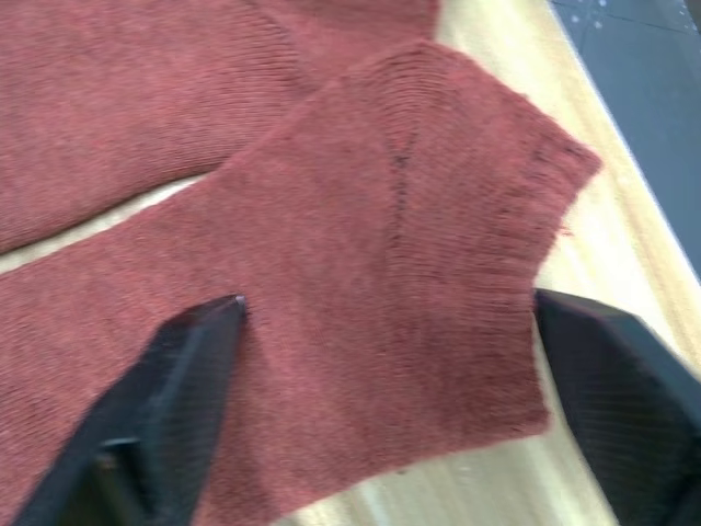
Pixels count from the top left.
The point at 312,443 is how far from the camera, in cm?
9.9 cm.

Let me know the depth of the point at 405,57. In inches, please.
4.1 in.

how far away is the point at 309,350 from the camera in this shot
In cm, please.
10.2 cm.

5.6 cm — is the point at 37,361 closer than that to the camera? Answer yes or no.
No.

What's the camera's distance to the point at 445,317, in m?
0.101 m.

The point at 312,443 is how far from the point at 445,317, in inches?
1.7 in.

